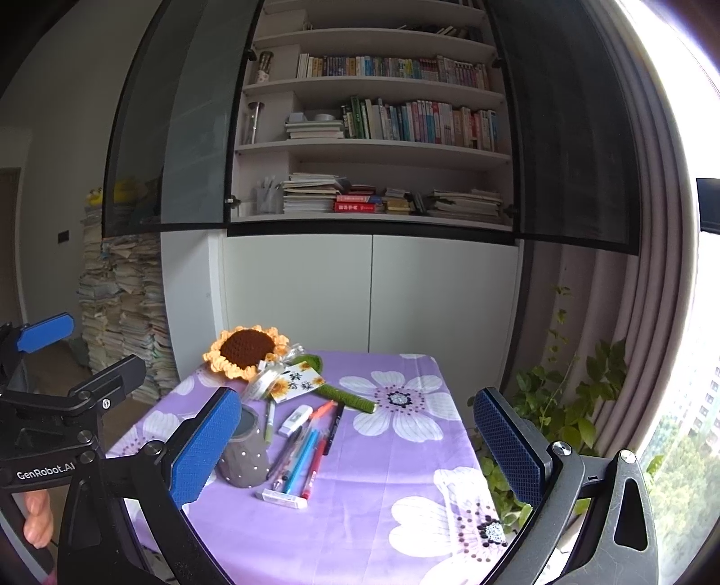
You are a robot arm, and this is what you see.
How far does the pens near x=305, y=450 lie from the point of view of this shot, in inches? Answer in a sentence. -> The depth of the pens near x=305, y=450 is 14.5 inches.
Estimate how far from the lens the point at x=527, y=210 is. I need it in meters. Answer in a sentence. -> The distance from the camera to the point at x=527, y=210 is 0.789 meters.
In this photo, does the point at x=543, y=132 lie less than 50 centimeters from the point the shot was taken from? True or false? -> False
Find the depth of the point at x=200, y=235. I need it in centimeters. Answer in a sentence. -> The point at x=200, y=235 has a depth from the camera of 80.5 centimeters.
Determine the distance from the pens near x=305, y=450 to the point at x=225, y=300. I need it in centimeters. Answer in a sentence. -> The Euclidean distance from the pens near x=305, y=450 to the point at x=225, y=300 measures 73.4 centimeters.
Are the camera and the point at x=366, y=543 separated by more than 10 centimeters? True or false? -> True
